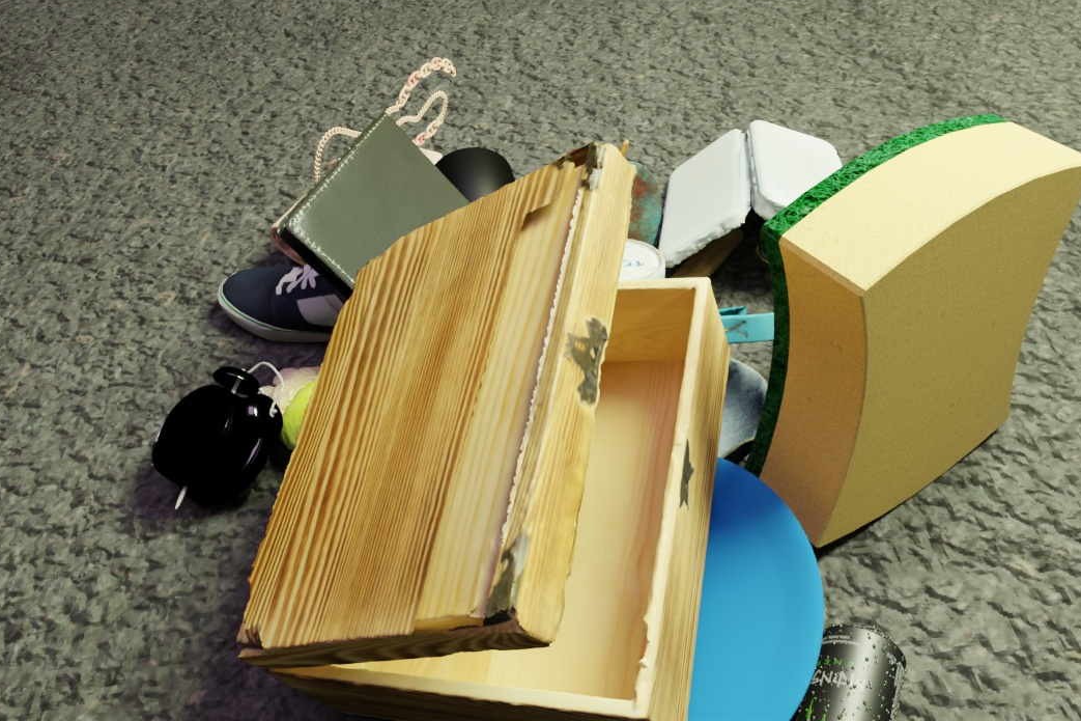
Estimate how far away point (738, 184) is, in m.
0.824
